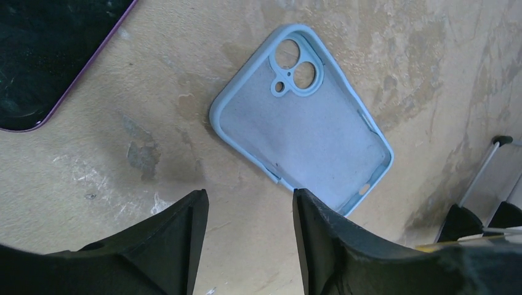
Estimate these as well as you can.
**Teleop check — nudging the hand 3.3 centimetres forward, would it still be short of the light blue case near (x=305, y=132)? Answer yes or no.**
Yes

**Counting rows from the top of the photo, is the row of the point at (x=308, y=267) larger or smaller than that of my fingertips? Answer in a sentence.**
The row number is larger for the point at (x=308, y=267).

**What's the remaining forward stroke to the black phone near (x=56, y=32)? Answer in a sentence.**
The remaining forward travel before the fingers are even with the black phone near (x=56, y=32) is 1.6 centimetres.

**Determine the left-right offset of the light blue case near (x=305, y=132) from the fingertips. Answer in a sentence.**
Measured left/right from the fingertips, the light blue case near (x=305, y=132) sits 3.5 centimetres to the right.

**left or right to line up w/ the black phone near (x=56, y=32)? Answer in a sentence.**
With respect to the fingers, the black phone near (x=56, y=32) is located on the left.

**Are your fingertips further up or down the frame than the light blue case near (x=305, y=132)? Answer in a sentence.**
The fingertips are further down in the frame.

